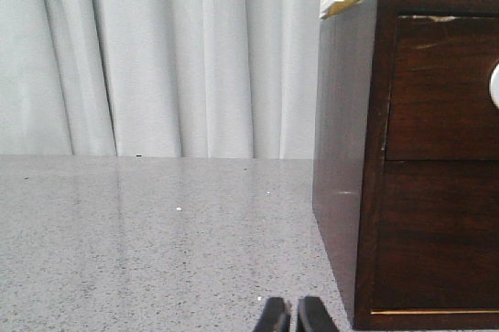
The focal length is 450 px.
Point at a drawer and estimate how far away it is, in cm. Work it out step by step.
Position in the image: (444, 118)
Opposite edges: (485, 18), (485, 158)
Span in the image = 158 − 18 = 140 px
True span ≈ 7.8 cm
Distance from the camera = focal length × true span ÷ span in the image = 450 × 7.8 ÷ 140 = 25.1 cm
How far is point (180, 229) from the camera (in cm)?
46.7
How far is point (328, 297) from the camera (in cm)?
34.3
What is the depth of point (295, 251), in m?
0.422
